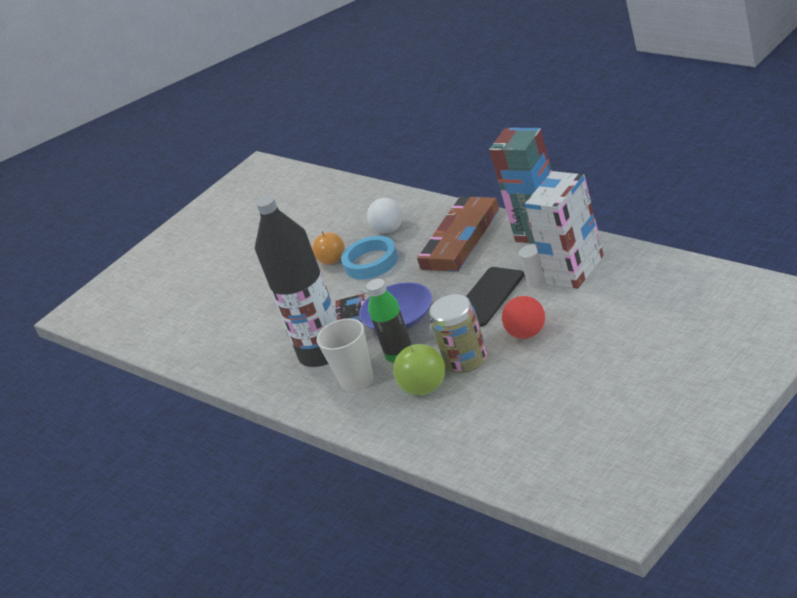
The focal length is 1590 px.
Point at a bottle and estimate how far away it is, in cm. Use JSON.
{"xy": [293, 280], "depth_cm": 257.7}
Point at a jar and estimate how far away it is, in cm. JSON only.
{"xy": [458, 333], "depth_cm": 250.5}
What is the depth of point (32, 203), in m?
4.87
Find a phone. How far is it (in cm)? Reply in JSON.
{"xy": [493, 291], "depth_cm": 270.1}
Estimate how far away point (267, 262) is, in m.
2.56
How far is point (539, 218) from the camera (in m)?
2.60
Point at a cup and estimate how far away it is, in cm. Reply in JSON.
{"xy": [347, 353], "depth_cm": 253.8}
